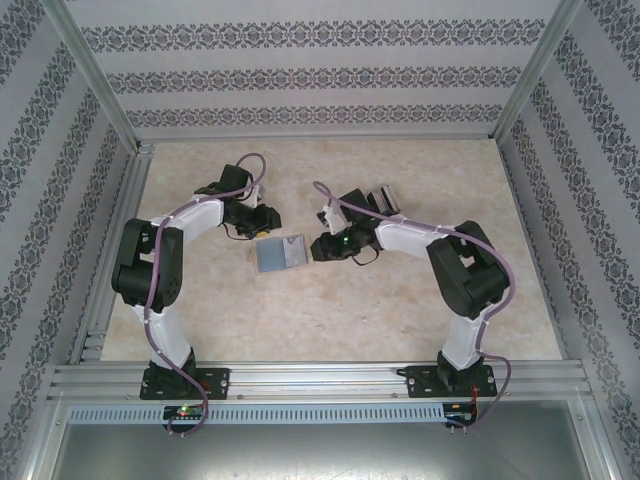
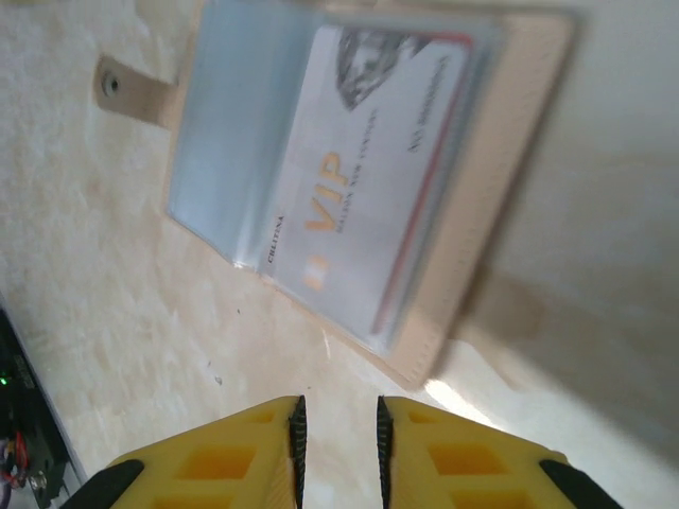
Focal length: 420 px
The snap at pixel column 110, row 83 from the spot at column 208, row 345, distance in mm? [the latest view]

122

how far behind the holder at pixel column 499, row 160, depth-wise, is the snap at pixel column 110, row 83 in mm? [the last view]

68

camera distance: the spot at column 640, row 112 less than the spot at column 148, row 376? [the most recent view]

yes

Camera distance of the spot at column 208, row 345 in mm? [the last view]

198

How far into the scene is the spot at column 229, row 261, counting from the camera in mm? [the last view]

166

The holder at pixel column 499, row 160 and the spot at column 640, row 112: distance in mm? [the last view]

31

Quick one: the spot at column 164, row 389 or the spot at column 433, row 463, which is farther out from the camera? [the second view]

spot at column 164, row 389

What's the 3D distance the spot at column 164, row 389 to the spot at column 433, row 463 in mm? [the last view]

200

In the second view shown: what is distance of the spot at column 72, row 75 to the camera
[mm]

283

